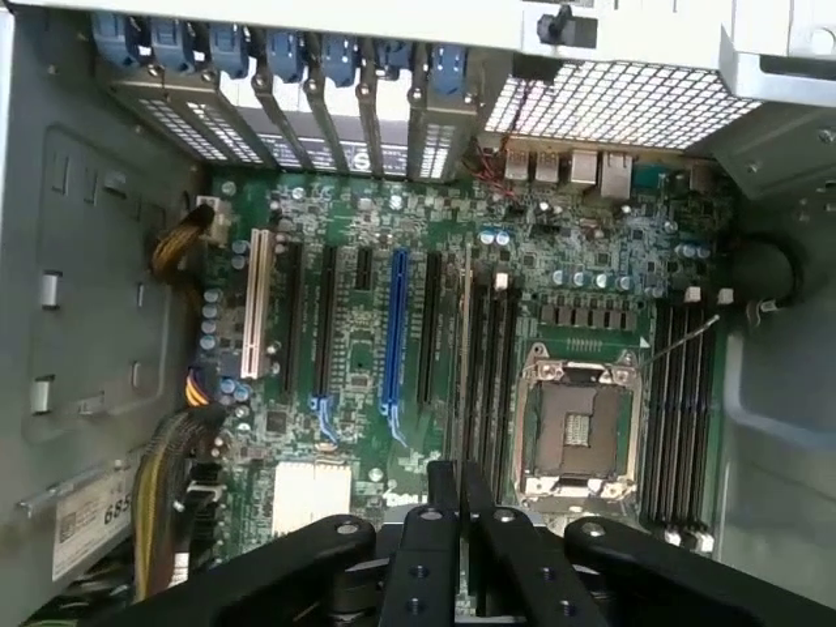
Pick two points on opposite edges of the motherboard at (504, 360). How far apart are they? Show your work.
Real span ~ 31.7 cm
Edge pixels: (196, 364), (716, 358)
Span in pixels = sqrt((716 - 196)**2 + (364 - 358)**2) = 520 px
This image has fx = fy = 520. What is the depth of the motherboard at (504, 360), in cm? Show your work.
Distance = focal length * real span / span in pixels = 520 * 31.7 / 520 = 31.7 cm
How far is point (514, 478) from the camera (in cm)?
31.1
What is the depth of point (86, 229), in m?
0.202
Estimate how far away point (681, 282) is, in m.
0.315
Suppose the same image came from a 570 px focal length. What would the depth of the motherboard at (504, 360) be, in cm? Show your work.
Distance = focal length * real span / span in pixels = 570 * 31.7 / 520 = 34.7 cm
